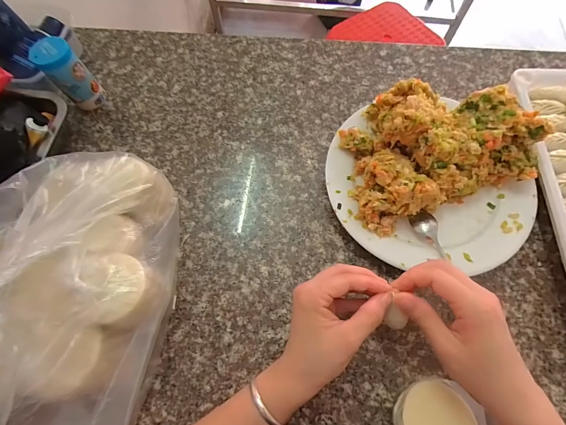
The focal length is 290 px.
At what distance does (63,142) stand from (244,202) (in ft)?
0.938

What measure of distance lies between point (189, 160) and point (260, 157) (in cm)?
10.1

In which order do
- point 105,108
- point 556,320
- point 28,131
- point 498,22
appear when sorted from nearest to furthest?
point 556,320
point 28,131
point 105,108
point 498,22

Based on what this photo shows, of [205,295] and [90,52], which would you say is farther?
[90,52]

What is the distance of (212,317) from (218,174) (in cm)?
18.7

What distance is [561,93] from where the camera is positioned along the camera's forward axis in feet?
1.255

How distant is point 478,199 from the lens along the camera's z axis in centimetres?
36.6

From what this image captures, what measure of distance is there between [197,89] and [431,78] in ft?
1.193

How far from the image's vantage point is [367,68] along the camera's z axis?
46.3cm

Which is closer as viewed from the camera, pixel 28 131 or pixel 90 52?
pixel 28 131

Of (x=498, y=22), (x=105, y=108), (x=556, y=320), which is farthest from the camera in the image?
(x=498, y=22)

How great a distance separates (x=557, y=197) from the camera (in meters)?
0.326

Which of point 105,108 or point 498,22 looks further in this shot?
point 498,22

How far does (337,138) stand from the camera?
386 millimetres

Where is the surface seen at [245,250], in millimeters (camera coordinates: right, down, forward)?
(-46, 48, 366)

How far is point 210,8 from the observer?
1.382 metres

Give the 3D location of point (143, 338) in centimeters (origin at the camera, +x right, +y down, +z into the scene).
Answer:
(-13.5, 12.2, 28.3)

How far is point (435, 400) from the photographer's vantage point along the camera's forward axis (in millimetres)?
274

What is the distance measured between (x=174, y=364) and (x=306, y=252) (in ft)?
0.637

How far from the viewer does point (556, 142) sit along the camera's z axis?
0.357 metres

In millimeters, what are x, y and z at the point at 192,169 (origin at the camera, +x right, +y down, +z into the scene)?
(-128, -61, 409)

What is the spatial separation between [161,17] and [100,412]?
1.172 m

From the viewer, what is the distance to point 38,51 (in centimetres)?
37.5
